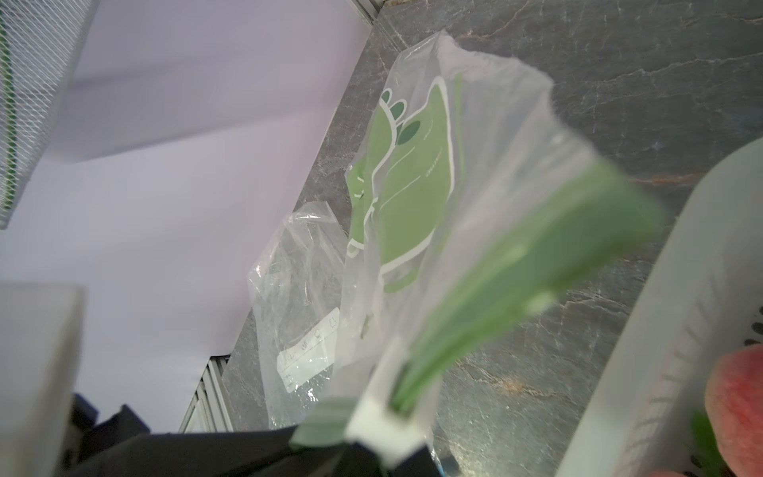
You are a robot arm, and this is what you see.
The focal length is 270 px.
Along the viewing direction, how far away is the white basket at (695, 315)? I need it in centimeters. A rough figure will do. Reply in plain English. 10cm or so.
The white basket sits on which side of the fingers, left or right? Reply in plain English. Pretty sure it's right.
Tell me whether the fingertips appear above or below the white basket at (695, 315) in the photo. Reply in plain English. In the photo, the fingertips are below the white basket at (695, 315).
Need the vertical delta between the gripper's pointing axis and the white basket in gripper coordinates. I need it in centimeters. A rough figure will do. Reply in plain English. Jog 2cm up.
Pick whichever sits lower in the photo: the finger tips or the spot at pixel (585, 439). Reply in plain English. In the photo, the spot at pixel (585, 439) appears lower than the finger tips.
